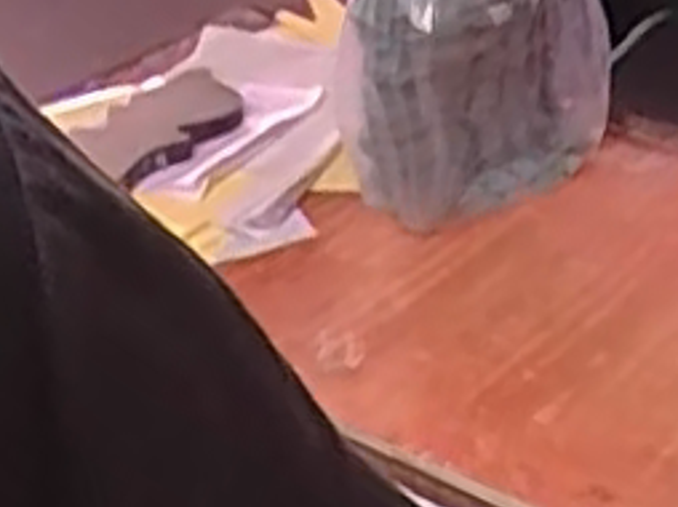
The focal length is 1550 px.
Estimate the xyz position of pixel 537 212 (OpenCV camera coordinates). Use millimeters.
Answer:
(158, -33, 1221)

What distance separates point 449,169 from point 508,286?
0.352 ft

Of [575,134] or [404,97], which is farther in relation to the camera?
[575,134]

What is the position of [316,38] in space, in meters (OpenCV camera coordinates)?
(-0.022, -0.217, 1.570)

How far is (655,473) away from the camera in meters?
0.98

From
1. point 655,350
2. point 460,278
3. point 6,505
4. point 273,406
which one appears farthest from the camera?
point 460,278

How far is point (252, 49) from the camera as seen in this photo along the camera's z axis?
5.301 feet

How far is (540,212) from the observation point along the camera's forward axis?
121.2 centimetres

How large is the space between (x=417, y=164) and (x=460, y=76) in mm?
87

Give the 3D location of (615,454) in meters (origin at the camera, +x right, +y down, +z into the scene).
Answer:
(0.179, 0.131, 0.992)

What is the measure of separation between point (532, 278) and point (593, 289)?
6.0 cm

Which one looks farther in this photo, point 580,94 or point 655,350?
point 580,94

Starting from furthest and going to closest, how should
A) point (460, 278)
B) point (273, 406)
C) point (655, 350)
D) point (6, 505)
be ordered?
1. point (460, 278)
2. point (655, 350)
3. point (273, 406)
4. point (6, 505)

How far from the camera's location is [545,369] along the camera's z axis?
1.11 m

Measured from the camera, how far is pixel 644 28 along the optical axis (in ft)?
9.50

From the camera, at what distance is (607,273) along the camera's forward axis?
1.18m

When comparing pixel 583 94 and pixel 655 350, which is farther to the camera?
pixel 583 94

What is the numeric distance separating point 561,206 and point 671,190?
0.335 feet

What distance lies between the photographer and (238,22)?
1655 mm

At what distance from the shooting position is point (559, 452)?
101.5cm

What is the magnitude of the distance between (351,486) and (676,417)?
0.78 m

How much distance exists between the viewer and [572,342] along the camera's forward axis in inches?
43.86

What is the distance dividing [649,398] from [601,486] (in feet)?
0.41
